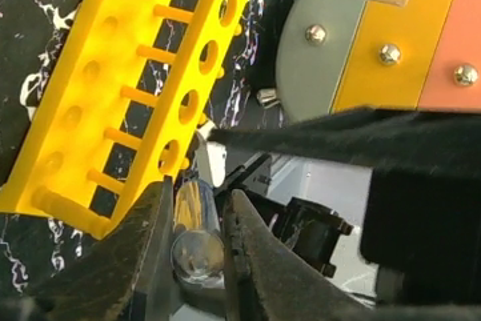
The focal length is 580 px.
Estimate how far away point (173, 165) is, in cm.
34.8
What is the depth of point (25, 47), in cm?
34.1
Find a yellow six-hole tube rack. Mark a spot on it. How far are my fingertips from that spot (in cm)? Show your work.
Where the fingertips would meet: at (196, 182), depth ≈ 14.9 cm
Yellow six-hole tube rack: at (92, 91), depth ≈ 38.2 cm
Ahead = object depth − fingertip depth = 38.2 − 14.9 = 23.3 cm
Right of the fingertips ≈ -7.2 cm
Down from the fingertips ≈ -3.2 cm
Total distance = √(ahead² + right² + down²) = √(23.3² + (-7.2)² + (-3.2)²) = 24.6 cm
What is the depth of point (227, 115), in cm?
61.1
